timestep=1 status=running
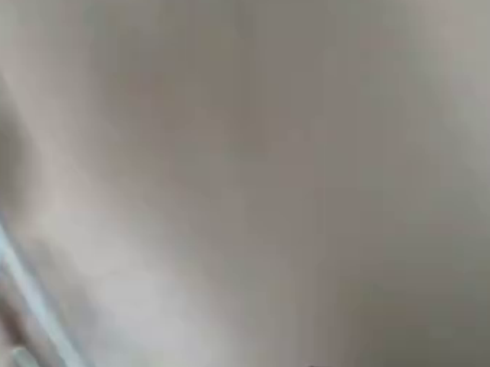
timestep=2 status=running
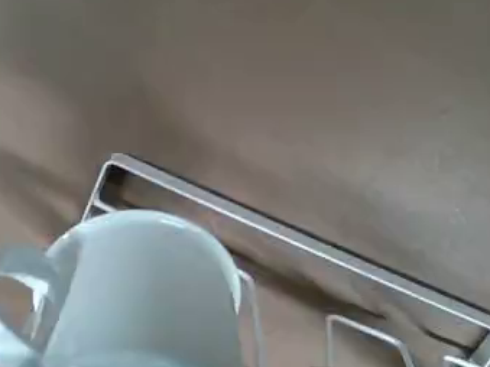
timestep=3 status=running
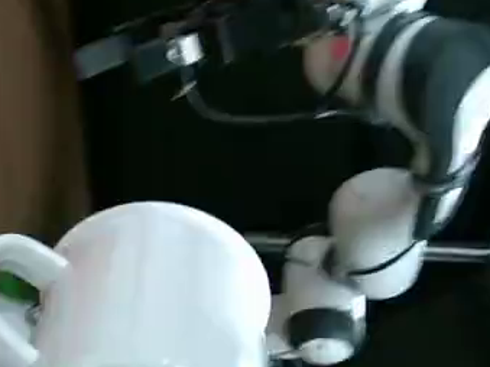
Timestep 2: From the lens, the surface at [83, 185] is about 12 inches away.
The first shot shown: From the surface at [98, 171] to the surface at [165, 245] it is 3 inches.
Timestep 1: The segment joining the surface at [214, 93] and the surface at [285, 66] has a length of 2 inches.
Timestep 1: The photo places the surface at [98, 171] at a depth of 15 inches.
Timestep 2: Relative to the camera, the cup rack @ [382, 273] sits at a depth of 12 inches.
